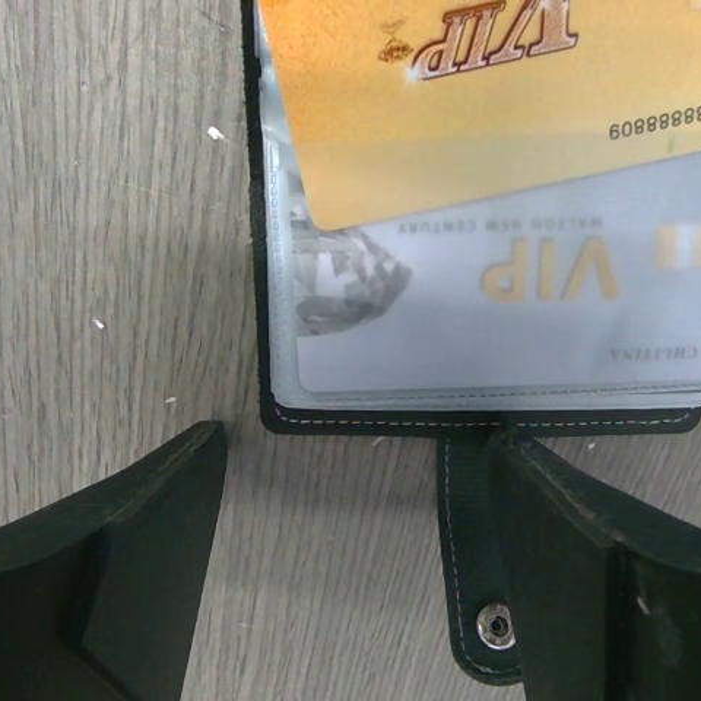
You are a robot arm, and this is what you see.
If you faced the camera, which of your ears, left or right, would be farther from the silver-grey card located at 513,307? right
Which way should the gripper drift, left or right, to steer clear of the gold card located at 513,102? left
In top-left-origin pixel coordinates, would checking whether the y of the silver-grey card located at 513,307 is below the y of the gold card located at 513,102 numerically return true? no
